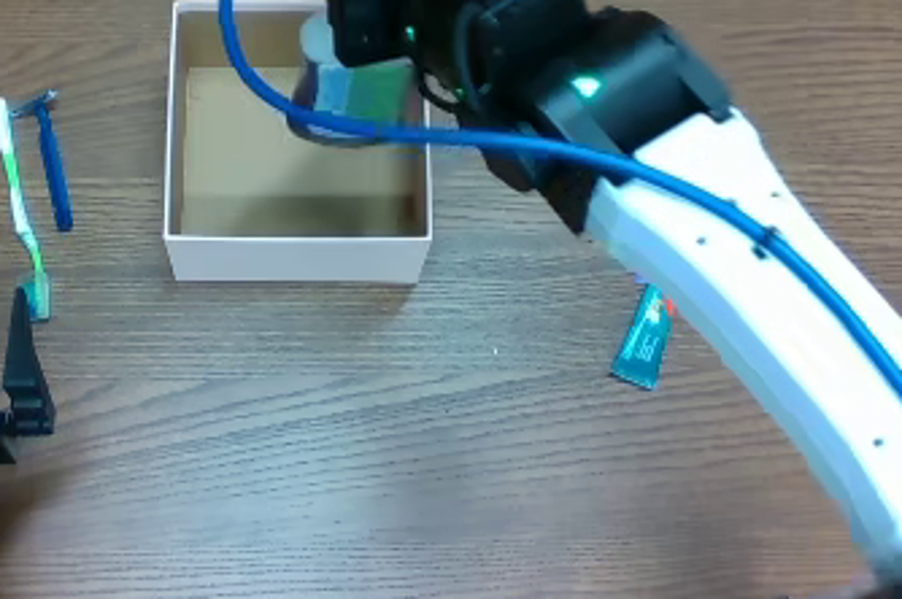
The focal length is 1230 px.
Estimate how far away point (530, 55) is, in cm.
53.3
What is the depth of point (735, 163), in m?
0.47
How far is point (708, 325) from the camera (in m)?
0.47
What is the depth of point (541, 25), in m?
0.53
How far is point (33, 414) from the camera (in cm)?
72.0
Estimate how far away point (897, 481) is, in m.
0.41
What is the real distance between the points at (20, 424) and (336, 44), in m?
0.30
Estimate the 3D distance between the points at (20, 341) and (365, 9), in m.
0.28
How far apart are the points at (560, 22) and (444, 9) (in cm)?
5.0
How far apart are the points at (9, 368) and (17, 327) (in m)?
0.03
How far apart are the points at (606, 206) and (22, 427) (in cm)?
40.9
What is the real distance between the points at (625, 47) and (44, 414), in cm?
40.3
